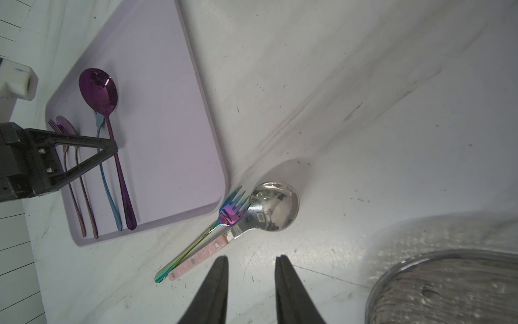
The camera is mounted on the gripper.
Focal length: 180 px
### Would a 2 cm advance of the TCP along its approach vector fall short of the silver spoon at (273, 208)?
yep

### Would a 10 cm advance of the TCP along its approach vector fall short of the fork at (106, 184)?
yep

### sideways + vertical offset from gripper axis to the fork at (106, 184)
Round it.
24 cm to the left / 7 cm down

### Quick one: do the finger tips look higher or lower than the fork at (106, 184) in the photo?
lower

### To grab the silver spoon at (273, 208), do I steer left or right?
right

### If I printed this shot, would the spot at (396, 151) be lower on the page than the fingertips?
nope

